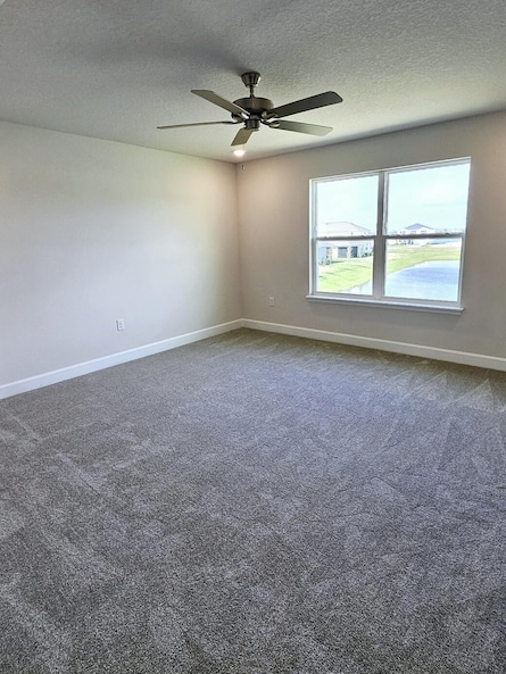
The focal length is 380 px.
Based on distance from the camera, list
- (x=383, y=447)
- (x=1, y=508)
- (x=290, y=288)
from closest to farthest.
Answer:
1. (x=1, y=508)
2. (x=383, y=447)
3. (x=290, y=288)

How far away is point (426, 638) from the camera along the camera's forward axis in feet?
4.70

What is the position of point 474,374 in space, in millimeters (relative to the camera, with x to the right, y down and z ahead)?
(2230, 367, 3852)

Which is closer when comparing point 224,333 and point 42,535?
point 42,535

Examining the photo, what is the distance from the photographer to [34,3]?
5.72 feet

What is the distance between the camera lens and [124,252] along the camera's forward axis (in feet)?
14.7

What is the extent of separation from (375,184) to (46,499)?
4.34m

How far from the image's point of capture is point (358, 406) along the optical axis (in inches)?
128

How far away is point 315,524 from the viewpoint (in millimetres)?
1992

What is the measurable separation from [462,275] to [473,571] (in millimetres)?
3101

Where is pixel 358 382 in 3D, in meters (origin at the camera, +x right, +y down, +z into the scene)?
(1.03, 0.43, 3.75)

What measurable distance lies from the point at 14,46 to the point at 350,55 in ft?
6.53

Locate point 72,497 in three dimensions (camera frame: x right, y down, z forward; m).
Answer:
(-1.04, 0.92, 2.27)

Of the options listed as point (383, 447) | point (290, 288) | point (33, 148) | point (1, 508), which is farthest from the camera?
point (290, 288)

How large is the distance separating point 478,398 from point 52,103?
430cm

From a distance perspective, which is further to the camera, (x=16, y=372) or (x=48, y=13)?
(x=16, y=372)

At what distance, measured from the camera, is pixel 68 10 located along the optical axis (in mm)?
1802

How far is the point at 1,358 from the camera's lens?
3680mm

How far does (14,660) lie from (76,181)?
12.8ft

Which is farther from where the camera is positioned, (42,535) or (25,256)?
(25,256)

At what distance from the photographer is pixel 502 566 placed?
1.72 m

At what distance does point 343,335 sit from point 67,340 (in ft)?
10.9

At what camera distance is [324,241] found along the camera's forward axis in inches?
197
